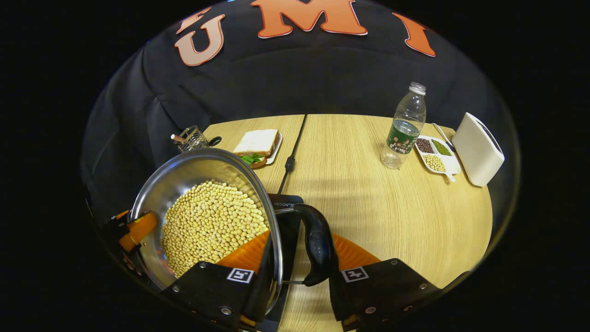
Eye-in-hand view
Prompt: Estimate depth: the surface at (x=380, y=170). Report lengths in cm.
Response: 31.1 cm

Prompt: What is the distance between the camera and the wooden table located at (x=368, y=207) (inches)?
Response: 10.4 in

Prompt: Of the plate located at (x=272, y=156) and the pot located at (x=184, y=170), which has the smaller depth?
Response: the pot

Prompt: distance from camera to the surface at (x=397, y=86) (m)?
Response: 0.363 m

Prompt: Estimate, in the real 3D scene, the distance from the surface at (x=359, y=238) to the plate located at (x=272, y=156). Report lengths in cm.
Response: 30.2 cm

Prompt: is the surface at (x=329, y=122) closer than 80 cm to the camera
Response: yes

